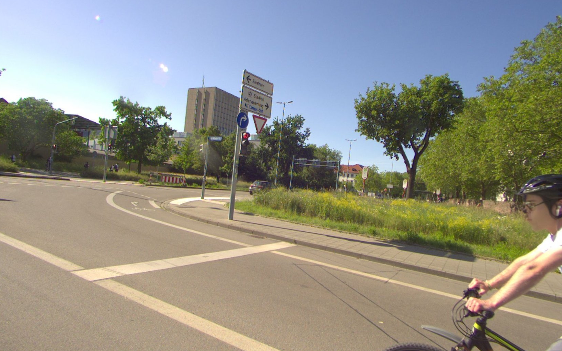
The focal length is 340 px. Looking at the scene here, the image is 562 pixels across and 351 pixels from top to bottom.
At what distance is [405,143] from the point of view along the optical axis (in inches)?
990

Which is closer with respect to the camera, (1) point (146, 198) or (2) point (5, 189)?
(2) point (5, 189)

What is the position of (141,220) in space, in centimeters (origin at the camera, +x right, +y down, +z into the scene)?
(-439, 139, 1057)

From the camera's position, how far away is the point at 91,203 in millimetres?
13020

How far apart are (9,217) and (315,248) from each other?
7799mm

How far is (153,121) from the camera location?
186 ft

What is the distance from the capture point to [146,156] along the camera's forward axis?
5125 cm

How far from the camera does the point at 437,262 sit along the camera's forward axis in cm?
871

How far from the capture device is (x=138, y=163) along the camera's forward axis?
187ft

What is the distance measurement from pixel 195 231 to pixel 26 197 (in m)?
7.47

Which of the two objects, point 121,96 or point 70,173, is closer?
point 70,173

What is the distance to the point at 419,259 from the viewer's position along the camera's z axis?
8.89 metres

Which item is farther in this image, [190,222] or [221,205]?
[221,205]

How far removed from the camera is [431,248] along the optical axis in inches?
417

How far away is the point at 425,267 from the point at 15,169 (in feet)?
128

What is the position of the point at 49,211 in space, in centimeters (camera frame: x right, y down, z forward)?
(-678, 102, 975)

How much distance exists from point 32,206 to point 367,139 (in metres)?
24.1

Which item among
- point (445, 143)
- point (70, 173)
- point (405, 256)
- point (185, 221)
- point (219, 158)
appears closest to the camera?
point (405, 256)

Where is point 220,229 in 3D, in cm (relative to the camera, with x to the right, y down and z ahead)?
(-194, 168, 1073)

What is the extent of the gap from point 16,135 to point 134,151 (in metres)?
14.8

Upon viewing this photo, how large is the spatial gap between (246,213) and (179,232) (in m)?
5.58

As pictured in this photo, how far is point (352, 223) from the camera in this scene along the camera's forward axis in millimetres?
13661

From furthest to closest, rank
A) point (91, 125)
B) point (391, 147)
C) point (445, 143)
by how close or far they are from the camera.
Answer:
1. point (91, 125)
2. point (445, 143)
3. point (391, 147)
